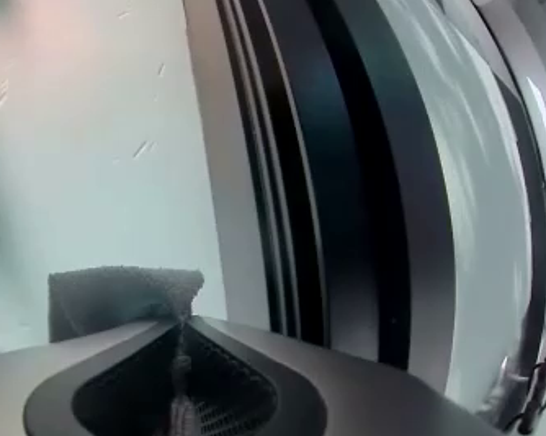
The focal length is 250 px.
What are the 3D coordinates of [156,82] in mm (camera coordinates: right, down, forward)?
(-78, -98, 147)

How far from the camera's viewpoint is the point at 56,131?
10.8 centimetres

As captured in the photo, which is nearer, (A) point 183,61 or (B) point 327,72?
(B) point 327,72

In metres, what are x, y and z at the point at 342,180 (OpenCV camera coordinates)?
(0.029, -0.015, 0.107)

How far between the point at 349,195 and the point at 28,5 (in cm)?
26.7

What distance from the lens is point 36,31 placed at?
0.10m

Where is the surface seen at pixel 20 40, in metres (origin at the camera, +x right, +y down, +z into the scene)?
(-0.172, -0.134, 0.089)

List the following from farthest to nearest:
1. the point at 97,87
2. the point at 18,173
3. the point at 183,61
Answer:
the point at 183,61
the point at 97,87
the point at 18,173

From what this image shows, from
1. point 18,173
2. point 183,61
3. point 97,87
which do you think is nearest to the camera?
point 18,173

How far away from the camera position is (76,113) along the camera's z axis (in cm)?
11.5

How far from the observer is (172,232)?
0.484 feet

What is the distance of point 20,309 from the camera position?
0.09 metres

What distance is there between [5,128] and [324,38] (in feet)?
0.65

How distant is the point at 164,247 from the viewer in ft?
0.47

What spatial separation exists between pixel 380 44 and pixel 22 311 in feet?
0.86

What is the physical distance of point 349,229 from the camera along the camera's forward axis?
107 mm

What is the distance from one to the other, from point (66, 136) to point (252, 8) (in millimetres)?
134

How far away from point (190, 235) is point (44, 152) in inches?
4.34

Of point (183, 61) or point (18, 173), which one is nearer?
point (18, 173)

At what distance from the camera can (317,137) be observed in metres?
0.10

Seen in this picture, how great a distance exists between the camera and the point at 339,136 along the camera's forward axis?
4.26 inches

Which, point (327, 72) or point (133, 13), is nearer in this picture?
point (327, 72)

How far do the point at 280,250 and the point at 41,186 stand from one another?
0.467 ft
